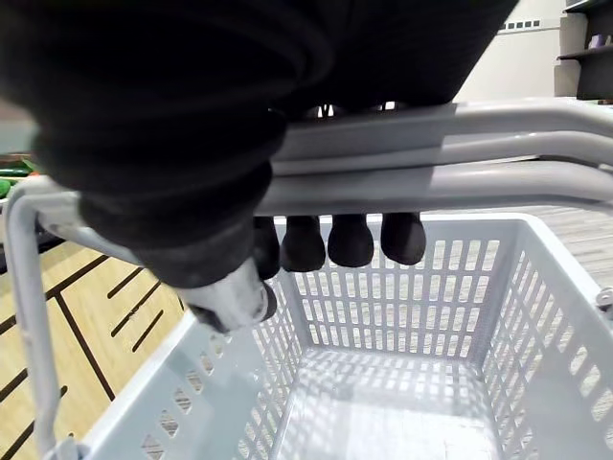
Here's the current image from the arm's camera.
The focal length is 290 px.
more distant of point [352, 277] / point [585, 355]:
point [352, 277]
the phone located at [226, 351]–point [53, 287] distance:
no phone in this image
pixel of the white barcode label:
not found
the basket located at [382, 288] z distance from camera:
31.7 cm
